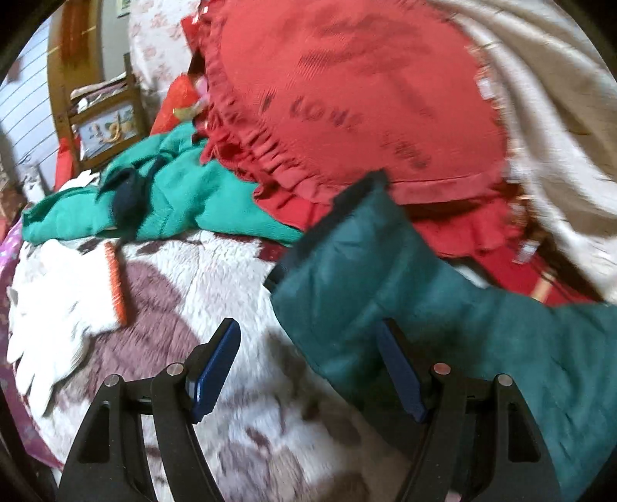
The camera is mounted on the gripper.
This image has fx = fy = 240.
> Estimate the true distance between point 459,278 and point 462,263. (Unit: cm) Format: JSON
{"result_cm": 7.2}
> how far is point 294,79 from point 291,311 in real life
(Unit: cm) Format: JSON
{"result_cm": 16.6}
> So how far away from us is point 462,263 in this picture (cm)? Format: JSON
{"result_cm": 21.8}
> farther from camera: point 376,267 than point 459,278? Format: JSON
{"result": false}
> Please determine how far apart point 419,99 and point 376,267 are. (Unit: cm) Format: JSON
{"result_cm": 13.8}
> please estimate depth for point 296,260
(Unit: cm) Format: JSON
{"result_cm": 13.2}
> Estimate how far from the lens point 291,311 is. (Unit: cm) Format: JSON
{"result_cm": 12.7}
